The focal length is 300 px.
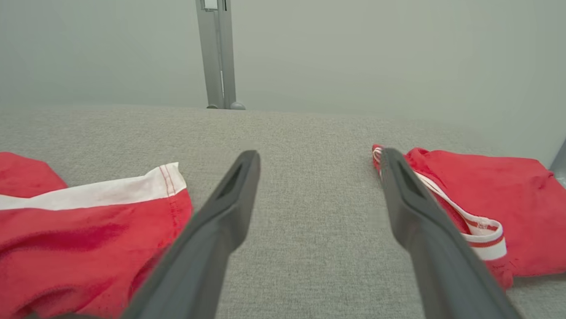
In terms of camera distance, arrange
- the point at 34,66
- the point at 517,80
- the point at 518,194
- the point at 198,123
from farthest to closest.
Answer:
the point at 34,66 > the point at 517,80 > the point at 198,123 > the point at 518,194

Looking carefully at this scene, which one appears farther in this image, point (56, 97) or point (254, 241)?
point (56, 97)

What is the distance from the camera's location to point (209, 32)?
69.1cm

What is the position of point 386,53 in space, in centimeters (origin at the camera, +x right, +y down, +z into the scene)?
(24.6, -25.1, 68.6)

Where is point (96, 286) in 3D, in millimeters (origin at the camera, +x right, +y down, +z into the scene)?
(-114, 77, 198)

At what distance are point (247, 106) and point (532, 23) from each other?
708 mm

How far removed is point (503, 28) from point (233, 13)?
619 mm

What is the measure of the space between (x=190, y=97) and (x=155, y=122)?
1.269 feet

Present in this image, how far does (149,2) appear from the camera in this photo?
0.665 meters

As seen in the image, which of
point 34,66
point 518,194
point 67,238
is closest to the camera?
point 67,238

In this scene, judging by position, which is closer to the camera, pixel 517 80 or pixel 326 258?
pixel 326 258

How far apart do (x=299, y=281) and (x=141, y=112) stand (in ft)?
1.146

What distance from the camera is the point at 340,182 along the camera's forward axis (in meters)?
0.318

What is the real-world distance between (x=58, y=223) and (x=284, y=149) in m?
0.222

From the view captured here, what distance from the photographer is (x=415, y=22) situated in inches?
25.20

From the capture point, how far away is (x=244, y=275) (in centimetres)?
23.1

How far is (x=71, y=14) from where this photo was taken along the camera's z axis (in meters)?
0.694

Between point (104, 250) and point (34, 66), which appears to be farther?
point (34, 66)

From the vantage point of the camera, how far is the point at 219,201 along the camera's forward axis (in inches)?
3.45

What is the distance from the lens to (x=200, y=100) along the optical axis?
787 mm

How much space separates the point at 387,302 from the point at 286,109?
0.629 m

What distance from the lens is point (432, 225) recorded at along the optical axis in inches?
2.88

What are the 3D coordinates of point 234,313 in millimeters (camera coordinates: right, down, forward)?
(-31, 101, 210)
